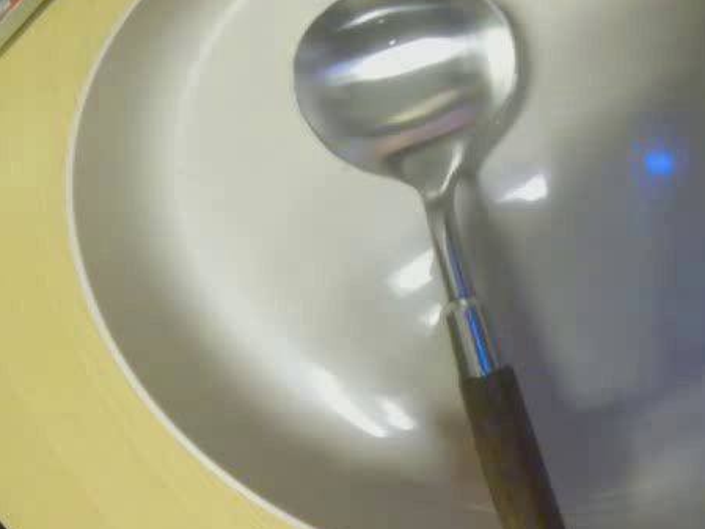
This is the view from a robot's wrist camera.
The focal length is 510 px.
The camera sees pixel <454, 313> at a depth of 9.8 centimeters.
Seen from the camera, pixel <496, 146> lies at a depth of 11.0 centimeters.
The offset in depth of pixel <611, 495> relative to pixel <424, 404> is -2.5 centimeters.
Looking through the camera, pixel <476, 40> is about 10.3 centimeters away.
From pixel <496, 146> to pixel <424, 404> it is 7.3 centimeters.
